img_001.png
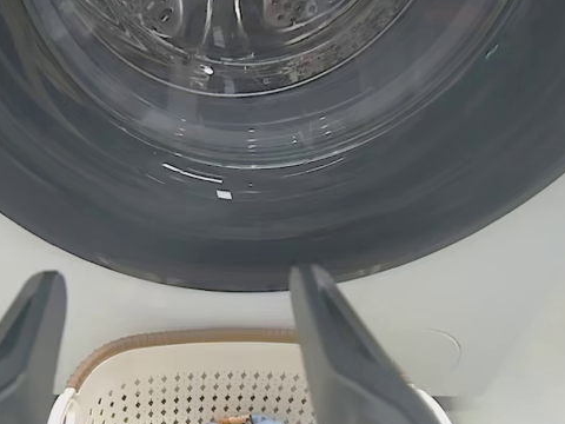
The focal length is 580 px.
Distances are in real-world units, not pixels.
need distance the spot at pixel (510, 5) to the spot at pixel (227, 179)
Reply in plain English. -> The segment joining the spot at pixel (510, 5) and the spot at pixel (227, 179) has a length of 19.9 centimetres.
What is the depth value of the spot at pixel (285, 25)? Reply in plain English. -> The spot at pixel (285, 25) is at a depth of 40.5 centimetres.
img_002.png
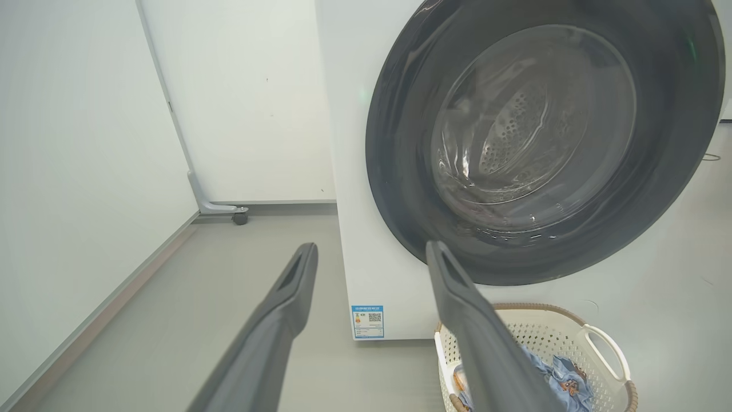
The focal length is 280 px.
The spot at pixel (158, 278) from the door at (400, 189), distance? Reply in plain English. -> Going straight from the spot at pixel (158, 278) to the door at (400, 189) covers 87.3 centimetres.
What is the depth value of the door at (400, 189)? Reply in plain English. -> The door at (400, 189) appears at a camera distance of 41.8 centimetres.
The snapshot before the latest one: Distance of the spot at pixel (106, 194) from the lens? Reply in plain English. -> The spot at pixel (106, 194) is at a depth of 37.8 centimetres.
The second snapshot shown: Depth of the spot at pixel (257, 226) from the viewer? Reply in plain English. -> The camera is separated from the spot at pixel (257, 226) by 111.5 centimetres.
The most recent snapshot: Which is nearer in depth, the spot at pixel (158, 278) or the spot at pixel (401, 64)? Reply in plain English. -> Between the spot at pixel (401, 64) and the spot at pixel (158, 278), the nearer to the camera turns out to be the spot at pixel (401, 64).
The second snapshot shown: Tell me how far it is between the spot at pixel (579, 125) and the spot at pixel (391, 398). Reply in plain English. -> Going straight from the spot at pixel (579, 125) to the spot at pixel (391, 398) covers 58.2 centimetres.
